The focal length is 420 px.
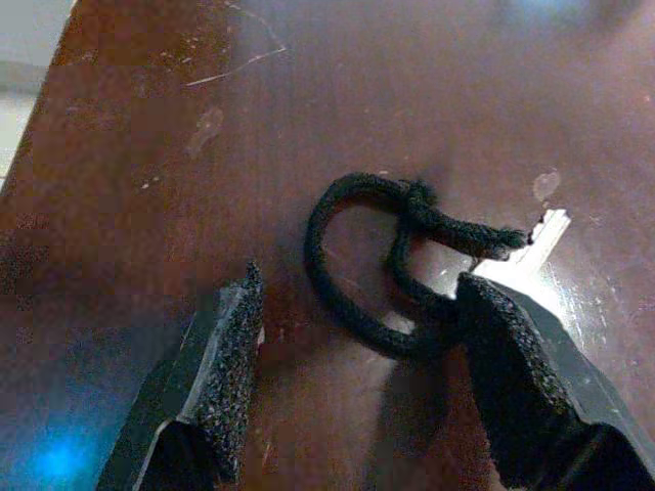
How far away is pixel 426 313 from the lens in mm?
114

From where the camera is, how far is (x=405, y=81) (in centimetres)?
17.2

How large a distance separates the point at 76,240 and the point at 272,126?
7.3cm

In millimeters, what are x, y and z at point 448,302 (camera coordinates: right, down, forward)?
(33, 17, 113)

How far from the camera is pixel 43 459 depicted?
0.289 ft

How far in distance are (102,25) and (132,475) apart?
0.177 metres

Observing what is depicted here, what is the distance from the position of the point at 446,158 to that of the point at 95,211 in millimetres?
116

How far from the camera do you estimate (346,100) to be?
0.161m

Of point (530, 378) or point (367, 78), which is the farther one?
point (367, 78)

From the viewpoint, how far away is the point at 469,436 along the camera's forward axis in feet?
0.322

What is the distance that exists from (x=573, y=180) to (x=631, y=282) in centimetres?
4.1

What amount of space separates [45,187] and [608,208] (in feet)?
0.598

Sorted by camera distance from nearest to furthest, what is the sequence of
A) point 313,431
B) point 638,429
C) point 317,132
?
point 638,429, point 313,431, point 317,132

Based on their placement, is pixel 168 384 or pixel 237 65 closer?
pixel 168 384

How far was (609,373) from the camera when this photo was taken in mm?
110

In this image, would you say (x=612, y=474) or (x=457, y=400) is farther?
(x=457, y=400)

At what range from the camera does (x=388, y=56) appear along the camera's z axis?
181 millimetres

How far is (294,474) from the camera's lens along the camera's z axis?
0.298ft

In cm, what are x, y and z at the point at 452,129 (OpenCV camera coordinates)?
(4.8, -4.2, 15.8)

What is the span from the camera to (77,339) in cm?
10.1

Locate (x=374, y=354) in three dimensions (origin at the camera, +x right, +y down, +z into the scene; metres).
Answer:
(0.012, 0.030, 0.107)

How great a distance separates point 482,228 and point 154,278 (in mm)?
96

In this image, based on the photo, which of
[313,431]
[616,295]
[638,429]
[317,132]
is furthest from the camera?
[317,132]
